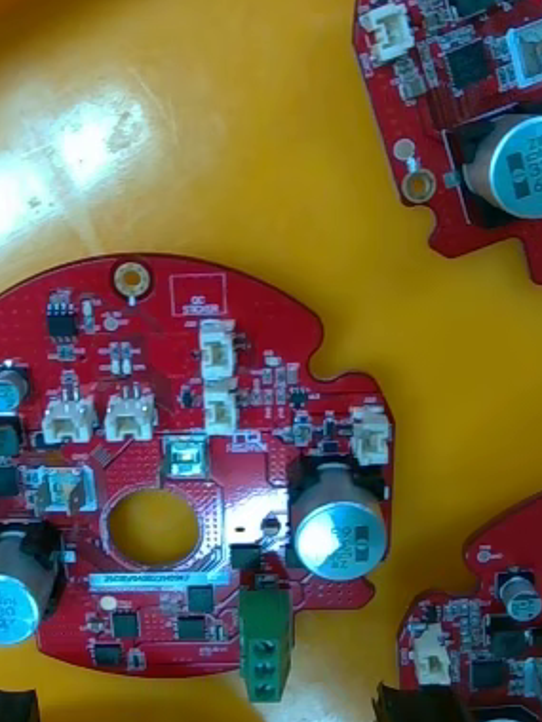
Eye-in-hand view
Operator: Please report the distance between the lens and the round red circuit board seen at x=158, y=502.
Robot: Approx. 0.147m
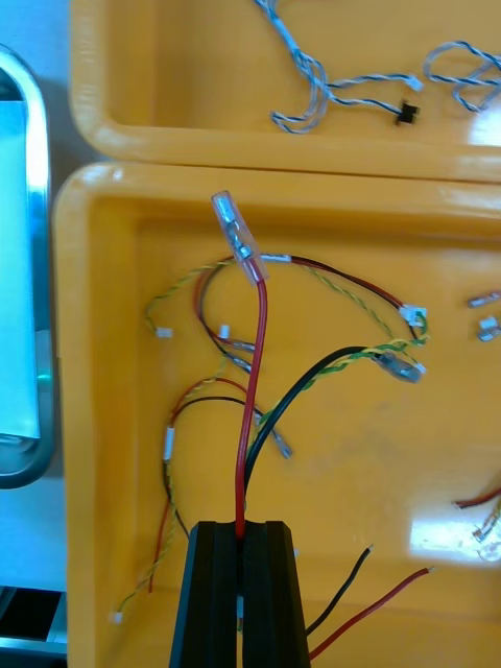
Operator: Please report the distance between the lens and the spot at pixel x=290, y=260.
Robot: Approx. 0.250m
